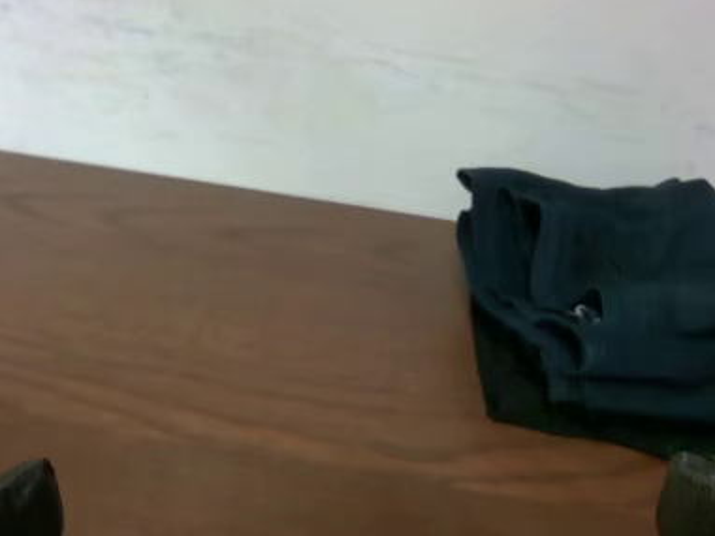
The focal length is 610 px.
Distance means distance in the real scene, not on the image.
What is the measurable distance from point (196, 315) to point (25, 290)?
0.393 feet

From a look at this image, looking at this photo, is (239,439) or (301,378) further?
(301,378)

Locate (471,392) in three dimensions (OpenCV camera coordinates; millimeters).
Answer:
(73, 79, 388)

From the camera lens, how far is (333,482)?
1.017ft

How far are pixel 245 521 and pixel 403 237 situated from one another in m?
0.333

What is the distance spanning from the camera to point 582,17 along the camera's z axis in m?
0.525

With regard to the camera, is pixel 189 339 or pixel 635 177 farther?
pixel 635 177

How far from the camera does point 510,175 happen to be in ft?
1.610

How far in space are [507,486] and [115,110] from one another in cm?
49.7

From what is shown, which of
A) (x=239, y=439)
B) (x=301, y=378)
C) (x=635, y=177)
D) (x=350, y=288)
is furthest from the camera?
(x=635, y=177)

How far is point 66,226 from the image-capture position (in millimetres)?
506

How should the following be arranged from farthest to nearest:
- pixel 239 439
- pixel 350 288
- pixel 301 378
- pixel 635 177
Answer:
pixel 635 177 → pixel 350 288 → pixel 301 378 → pixel 239 439

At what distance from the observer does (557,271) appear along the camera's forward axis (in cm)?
41.2

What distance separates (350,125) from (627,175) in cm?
26.7

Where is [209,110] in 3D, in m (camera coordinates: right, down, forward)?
(-0.141, -0.151, 0.587)

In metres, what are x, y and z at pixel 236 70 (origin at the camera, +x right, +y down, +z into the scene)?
(-0.112, -0.183, 0.569)

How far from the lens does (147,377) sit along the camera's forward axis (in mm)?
359

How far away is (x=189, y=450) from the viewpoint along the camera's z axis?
31.6 centimetres

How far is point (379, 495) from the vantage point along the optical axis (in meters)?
0.306

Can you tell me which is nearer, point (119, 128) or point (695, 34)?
point (695, 34)

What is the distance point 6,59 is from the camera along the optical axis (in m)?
0.582

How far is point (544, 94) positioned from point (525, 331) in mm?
282

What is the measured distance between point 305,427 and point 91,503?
0.377ft
